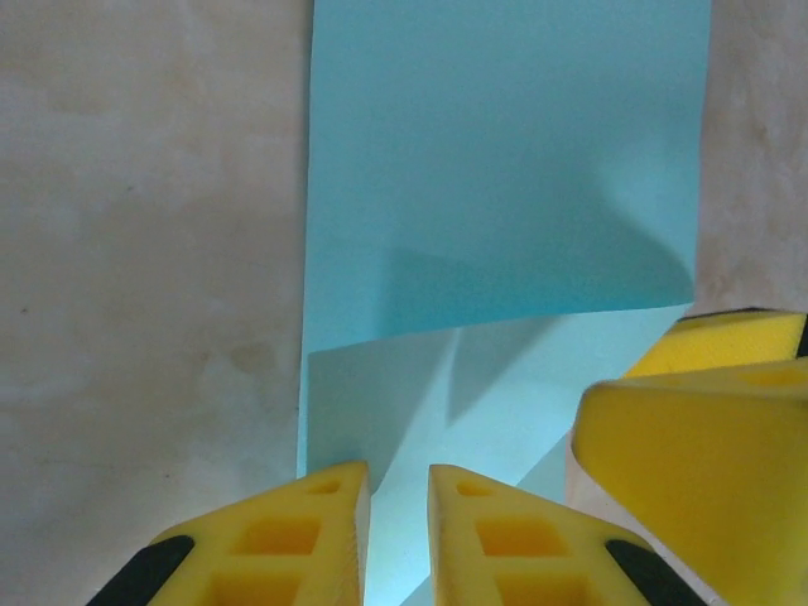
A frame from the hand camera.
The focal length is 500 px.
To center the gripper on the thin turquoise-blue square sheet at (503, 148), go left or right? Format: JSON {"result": "right"}
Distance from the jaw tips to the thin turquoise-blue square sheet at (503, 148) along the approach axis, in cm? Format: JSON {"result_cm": 8.8}
